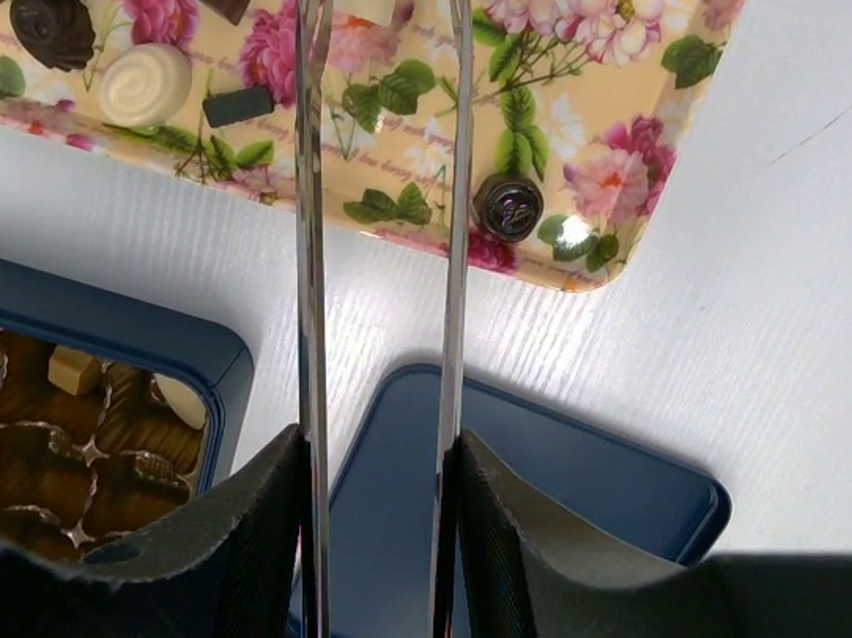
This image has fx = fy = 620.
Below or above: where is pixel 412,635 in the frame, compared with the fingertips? below
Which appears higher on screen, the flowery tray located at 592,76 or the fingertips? the flowery tray located at 592,76
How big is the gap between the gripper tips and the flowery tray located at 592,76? about 176 millimetres
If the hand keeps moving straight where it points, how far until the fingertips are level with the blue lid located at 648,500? about 64 millimetres
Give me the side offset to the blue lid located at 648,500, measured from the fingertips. 131 millimetres to the right
